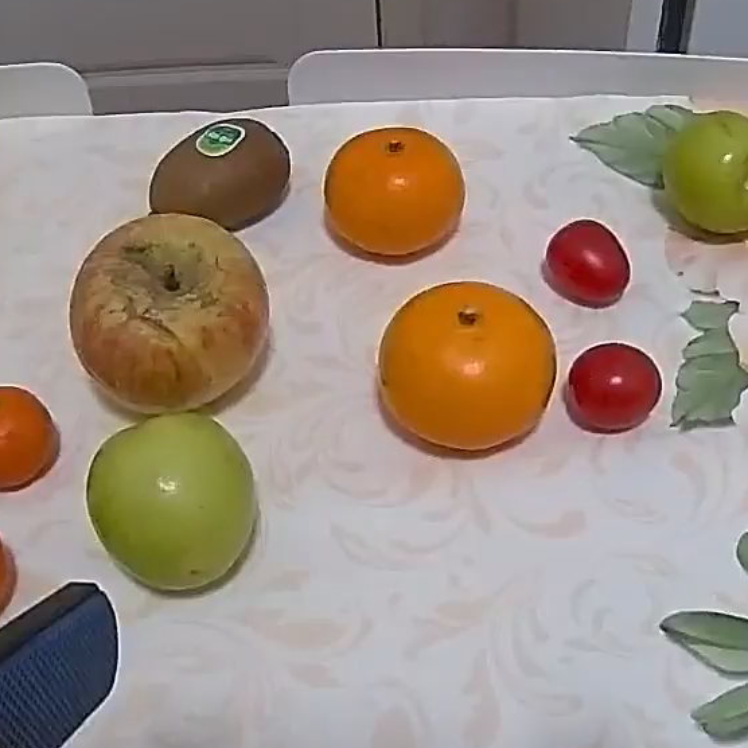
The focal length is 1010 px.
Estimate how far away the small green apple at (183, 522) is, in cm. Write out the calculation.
Real span ≈ 5.4 cm
Endpoints: (139, 423), (210, 583)
Span in the image = √((210 − 139)² + (583 − 423)²) = 175 px
Depth = focal length × real span ÷ span in the image = 1010 × 5.4 ÷ 175 = 31.2 cm
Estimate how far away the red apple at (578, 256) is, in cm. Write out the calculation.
Real span ≈ 3.6 cm
Endpoints: (555, 233), (619, 297)
Span in the image = √((619 − 555)² + (297 − 233)²) = 91 px
Depth = focal length × real span ÷ span in the image = 1010 × 3.6 ÷ 91 = 40.0 cm
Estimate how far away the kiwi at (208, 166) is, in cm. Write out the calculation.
Real span ≈ 5.5 cm
Endpoints: (163, 156), (287, 185)
Span in the image = √((287 − 163)² + (185 − 156)²) = 127 px
Depth = focal length × real span ÷ span in the image = 1010 × 5.5 ÷ 127 = 43.7 cm
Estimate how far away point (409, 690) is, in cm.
29.7
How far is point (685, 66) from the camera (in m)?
0.46
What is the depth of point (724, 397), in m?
0.37
